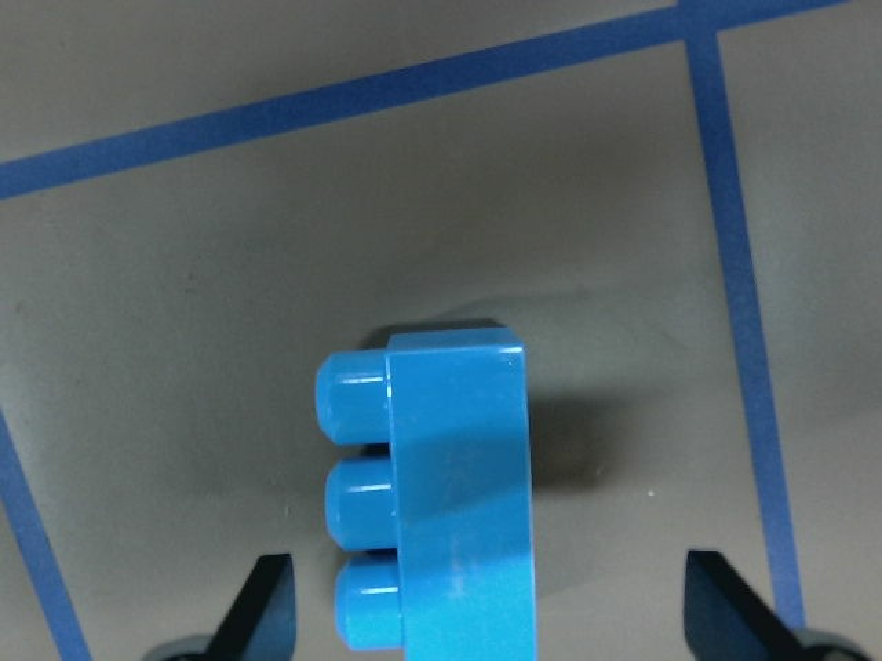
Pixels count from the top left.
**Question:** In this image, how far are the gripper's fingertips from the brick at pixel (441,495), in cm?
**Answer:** 2.5

